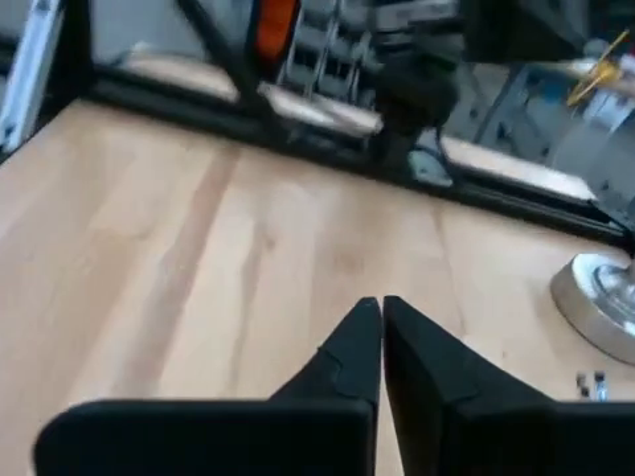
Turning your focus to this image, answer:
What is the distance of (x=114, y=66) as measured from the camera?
47.4cm

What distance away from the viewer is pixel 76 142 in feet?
1.36

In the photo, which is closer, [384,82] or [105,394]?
[105,394]

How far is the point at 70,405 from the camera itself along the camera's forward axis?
24.4cm

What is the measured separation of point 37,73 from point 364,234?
33.2 cm

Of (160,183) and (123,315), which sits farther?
(160,183)

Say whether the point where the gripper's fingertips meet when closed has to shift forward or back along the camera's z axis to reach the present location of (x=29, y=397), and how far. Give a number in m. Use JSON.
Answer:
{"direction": "forward", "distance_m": 0.134}

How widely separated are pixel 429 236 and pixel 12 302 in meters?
0.36

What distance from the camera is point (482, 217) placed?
0.52 metres

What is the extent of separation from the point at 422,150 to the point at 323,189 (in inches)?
6.01

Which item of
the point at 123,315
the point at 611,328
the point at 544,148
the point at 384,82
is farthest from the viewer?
the point at 544,148

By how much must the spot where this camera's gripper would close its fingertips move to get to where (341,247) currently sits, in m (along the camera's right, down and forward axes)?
(0.008, -0.010, 0.296)

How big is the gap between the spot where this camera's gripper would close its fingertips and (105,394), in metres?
0.21

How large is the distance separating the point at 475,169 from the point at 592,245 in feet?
0.58

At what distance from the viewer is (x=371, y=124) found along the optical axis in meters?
0.57

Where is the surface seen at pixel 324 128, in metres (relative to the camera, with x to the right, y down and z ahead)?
(0.009, -0.133, 0.524)

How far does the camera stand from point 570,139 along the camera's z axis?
3.30 meters

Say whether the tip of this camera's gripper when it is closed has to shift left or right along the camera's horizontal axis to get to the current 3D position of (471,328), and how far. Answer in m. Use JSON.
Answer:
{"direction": "right", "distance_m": 0.121}

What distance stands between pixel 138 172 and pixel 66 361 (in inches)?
7.85

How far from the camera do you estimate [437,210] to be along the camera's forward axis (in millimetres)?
500

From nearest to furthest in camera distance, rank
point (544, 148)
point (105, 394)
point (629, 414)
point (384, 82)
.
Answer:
point (629, 414) → point (105, 394) → point (384, 82) → point (544, 148)

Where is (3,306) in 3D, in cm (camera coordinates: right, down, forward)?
(-19.8, 4.3, 27.7)

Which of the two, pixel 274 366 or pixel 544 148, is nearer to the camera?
pixel 274 366

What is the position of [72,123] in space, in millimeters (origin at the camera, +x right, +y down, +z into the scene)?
(-242, -113, 433)

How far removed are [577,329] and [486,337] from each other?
0.12 m

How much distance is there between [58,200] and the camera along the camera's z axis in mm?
356

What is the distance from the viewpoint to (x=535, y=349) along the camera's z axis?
0.38 metres
